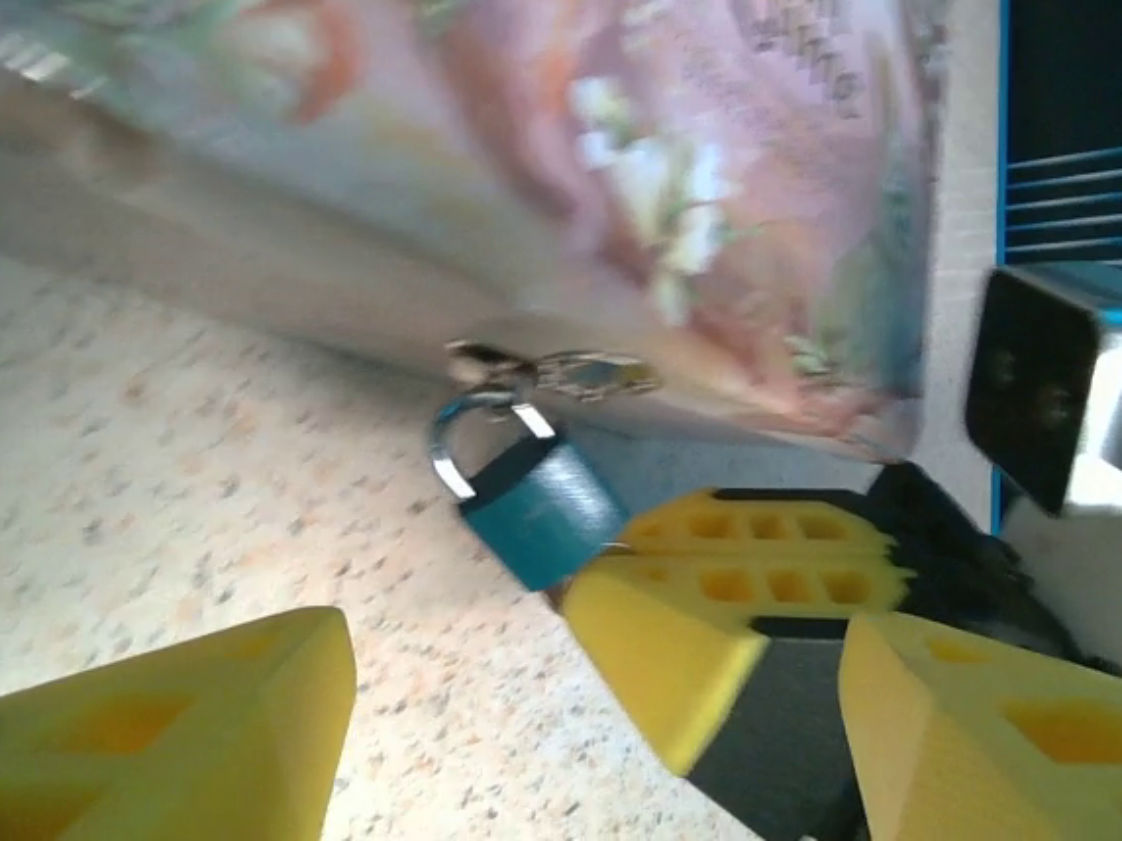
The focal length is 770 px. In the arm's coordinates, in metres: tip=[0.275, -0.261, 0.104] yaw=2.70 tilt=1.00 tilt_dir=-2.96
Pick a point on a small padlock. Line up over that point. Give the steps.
Small padlock: pixel (538, 502)
Going straight down, the gripper lands at: (240, 554)
Gap right in the picture: about 0.025 m
Gap up in the picture: about 0.013 m
Picture right, in the arm's axes = (cos(yaw), sin(yaw)) = (cos(2.70), sin(2.70)) = (-0.904, 0.427)
Picture up, in the arm's axes = (-sin(yaw), cos(yaw)) = (-0.427, -0.904)
Move = gap right * picture right + gap up * picture up = 0.025 * (-0.904, 0.427) + 0.013 * (-0.427, -0.904) = (-0.028, -0.001) m
New position = tip + move = (0.275, -0.261) + (-0.028, -0.001) = (0.247, -0.262) m
Distance to move = sqrt((-0.028)^2 + (-0.001)^2) = 0.028 m
Already lined up (within 0.02 m)? 0.028 >= 0.02, so no
